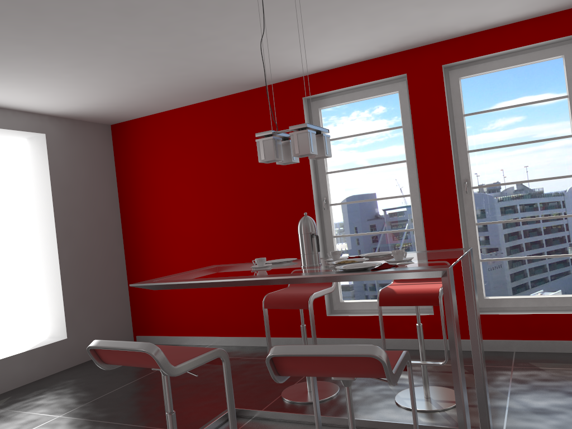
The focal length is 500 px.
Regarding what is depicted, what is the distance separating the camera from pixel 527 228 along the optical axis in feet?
13.2

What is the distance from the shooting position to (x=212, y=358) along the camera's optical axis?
6.91ft

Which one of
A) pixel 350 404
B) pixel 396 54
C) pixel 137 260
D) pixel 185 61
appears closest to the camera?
pixel 350 404

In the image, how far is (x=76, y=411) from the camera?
12.2ft

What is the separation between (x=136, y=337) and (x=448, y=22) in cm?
464

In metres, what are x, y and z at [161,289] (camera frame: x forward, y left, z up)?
(2.72, 0.69, -0.41)

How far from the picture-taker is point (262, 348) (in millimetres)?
4949

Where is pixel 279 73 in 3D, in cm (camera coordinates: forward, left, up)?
(456, 6, 130)

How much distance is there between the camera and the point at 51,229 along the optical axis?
509 cm

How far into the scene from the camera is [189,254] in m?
5.43

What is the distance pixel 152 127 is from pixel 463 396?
4576mm

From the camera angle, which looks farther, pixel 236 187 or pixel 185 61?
pixel 236 187

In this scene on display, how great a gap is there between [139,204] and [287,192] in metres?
1.92

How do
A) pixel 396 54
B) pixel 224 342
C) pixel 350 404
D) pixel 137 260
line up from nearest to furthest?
pixel 350 404 → pixel 396 54 → pixel 224 342 → pixel 137 260

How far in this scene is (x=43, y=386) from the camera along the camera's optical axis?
449 cm

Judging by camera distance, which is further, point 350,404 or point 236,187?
point 236,187

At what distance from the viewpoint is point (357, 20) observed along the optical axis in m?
3.50

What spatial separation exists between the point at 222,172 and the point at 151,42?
189cm

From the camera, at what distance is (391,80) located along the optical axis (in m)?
4.45

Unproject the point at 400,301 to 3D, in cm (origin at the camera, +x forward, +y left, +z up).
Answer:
(308, -71, -54)

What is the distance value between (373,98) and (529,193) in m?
1.57

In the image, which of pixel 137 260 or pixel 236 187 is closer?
pixel 236 187

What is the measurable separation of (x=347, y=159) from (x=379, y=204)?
53 cm
